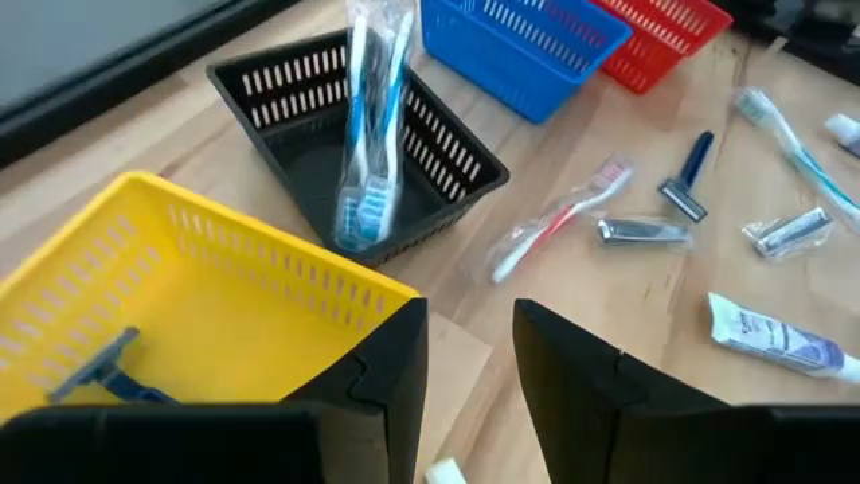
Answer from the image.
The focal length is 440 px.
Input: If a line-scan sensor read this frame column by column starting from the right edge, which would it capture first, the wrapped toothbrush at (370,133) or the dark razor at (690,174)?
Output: the dark razor
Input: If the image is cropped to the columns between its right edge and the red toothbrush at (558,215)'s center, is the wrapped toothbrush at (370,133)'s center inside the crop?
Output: no
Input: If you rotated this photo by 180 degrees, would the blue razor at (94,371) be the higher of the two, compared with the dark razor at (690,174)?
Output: yes
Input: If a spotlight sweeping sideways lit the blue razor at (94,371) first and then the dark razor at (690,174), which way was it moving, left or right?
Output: right
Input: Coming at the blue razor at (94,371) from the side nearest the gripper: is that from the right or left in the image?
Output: right
